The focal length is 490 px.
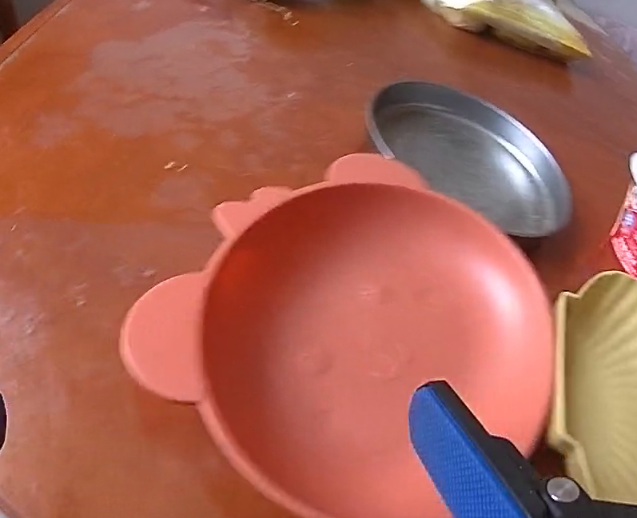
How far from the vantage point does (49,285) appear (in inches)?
6.87

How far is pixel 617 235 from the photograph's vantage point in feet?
0.941

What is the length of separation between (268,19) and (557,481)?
0.399 meters

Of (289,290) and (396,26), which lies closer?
(289,290)

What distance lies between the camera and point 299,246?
20.1 cm

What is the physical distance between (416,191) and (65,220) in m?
0.160

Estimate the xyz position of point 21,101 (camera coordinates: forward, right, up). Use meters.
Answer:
(0.245, -0.175, 0.097)

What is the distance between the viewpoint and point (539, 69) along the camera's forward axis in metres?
0.475

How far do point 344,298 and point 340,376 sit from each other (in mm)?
36

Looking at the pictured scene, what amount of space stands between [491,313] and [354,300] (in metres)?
0.064

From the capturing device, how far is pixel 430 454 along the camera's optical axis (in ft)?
0.347

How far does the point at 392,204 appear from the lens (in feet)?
0.726

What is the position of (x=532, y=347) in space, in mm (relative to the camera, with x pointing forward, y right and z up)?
(189, 90, -36)

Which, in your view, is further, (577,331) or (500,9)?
(500,9)

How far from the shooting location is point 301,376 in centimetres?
17.6

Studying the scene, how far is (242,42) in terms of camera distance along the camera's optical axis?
34.3 centimetres

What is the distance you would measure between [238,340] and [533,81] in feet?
1.408

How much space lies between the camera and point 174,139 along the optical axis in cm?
25.1

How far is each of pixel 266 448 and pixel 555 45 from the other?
0.545 metres

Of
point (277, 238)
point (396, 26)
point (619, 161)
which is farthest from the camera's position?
point (396, 26)

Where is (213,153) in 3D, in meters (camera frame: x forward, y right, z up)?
(0.250, -0.054, 0.055)

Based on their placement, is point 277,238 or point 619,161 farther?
point 619,161

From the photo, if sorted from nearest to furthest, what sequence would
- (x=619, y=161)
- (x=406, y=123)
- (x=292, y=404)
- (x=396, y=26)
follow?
(x=292, y=404) < (x=406, y=123) < (x=619, y=161) < (x=396, y=26)
